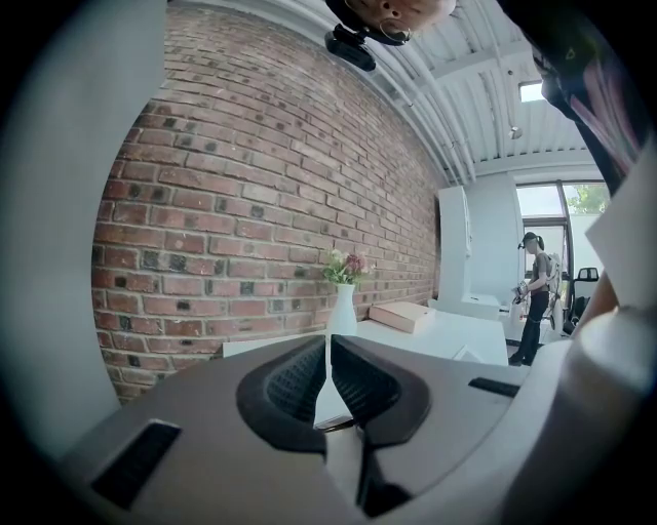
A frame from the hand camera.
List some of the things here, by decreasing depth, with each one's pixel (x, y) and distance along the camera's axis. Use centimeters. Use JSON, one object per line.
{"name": "flower bouquet", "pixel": [348, 269], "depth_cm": 51.4}
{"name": "white vase", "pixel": [342, 320], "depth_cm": 50.1}

